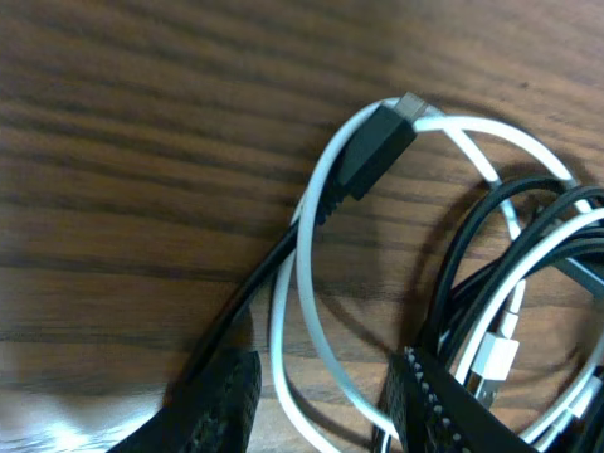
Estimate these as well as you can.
- Is the point at (350, 29) nearer to the camera than the point at (599, 246), or the other way round?
- the point at (350, 29)
- Is the point at (349, 336) nearer to the camera than the point at (37, 76), or the other way round?
- the point at (37, 76)
- Camera-to-point at (321, 321) range, in mm?
- 109 millimeters
- the depth at the point at (349, 385), in mm?
- 108 millimeters
- Work out how far the point at (565, 55) is from the camera's viewpoint. Report lengths in mm.
- 124 millimeters
